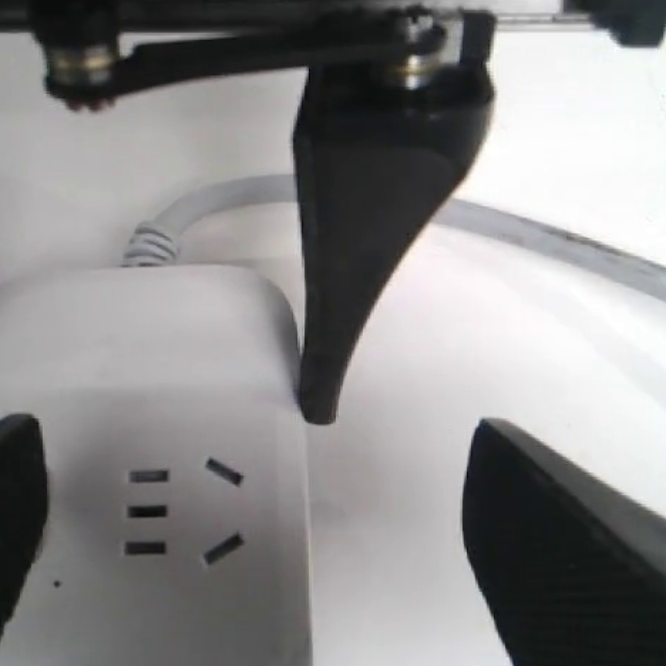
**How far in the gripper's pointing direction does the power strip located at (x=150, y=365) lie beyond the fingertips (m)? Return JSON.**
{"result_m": 0.027}

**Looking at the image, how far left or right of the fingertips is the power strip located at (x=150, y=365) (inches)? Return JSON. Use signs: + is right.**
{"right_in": -0.8}

